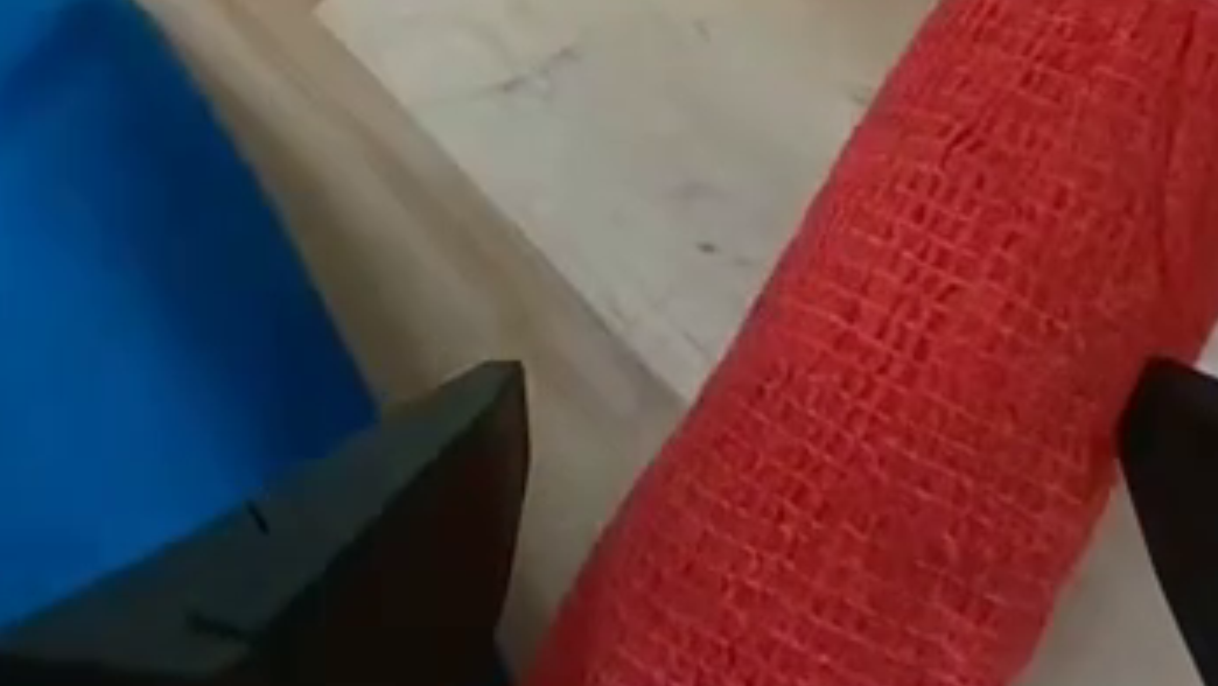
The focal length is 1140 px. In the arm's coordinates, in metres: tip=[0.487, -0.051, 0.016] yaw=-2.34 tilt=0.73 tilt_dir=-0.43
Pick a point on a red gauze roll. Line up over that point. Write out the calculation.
Red gauze roll: pixel (831, 565)
Spot straight below the gripper: (832, 401)
Gap right in the image ≈ 0.001 m
Gap up in the image ≈ -0.016 m
Image right, in the arm's axes = (cos(yaw), sin(yaw)) = (cos(-2.34), sin(-2.34)) = (-0.696, -0.718)
Image up, in the arm's axes = (-sin(yaw), cos(yaw)) = (0.718, -0.696)
Move = gap right * image right + gap up * image up = 0.001 * (-0.696, -0.718) + (-0.016) * (0.718, -0.696) = (-0.012, 0.010) m
New position = tip + move = (0.487, -0.051) + (-0.012, 0.010) = (0.475, -0.041) m
Distance to move = sqrt((-0.012)^2 + 0.010^2) = 0.016 m
Lined up before the move (within 0.02 m)? 0.016 < 0.02, so yes
